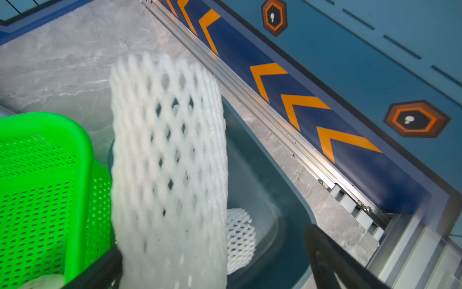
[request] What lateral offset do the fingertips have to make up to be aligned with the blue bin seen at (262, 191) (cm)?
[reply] 5.2 cm right or so.
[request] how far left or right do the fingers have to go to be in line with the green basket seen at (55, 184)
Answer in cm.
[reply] Should be 25.3 cm left.
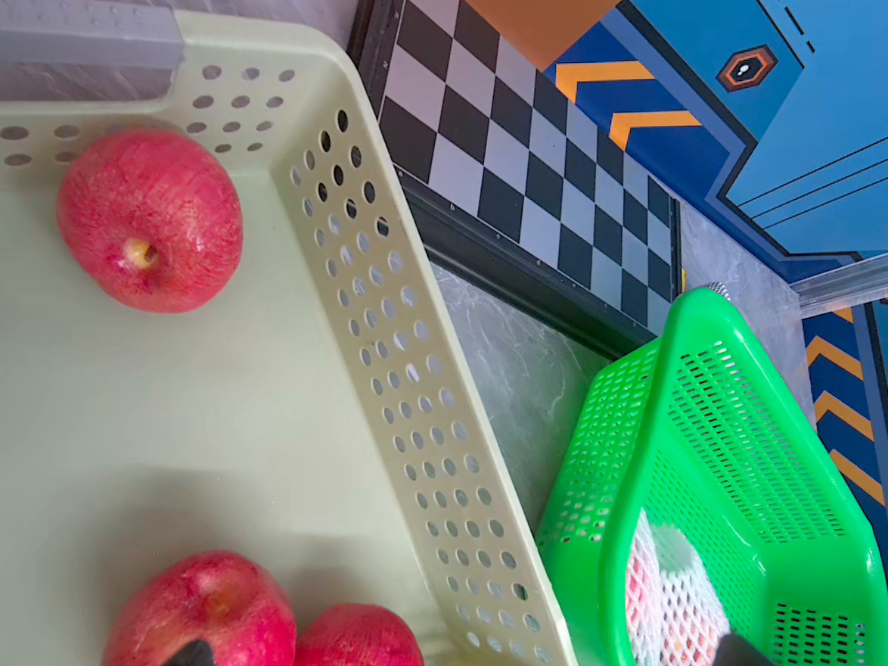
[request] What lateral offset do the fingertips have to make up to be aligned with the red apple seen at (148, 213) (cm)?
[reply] 10.9 cm left or so.
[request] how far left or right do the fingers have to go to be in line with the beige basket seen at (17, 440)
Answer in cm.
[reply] Should be 16.1 cm left.
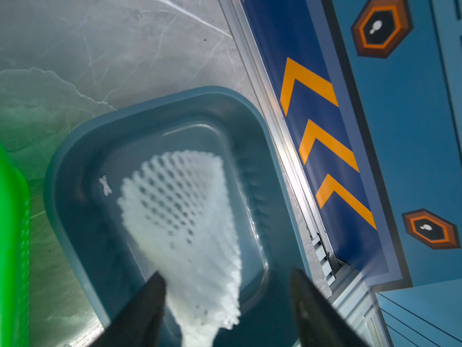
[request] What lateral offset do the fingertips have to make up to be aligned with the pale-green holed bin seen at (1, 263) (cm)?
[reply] 9.7 cm left or so.
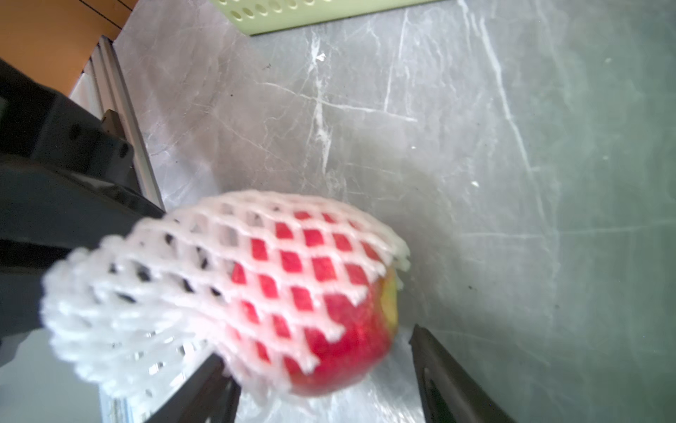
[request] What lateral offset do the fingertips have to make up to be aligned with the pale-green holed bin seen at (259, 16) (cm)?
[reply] 6.0 cm left or so.
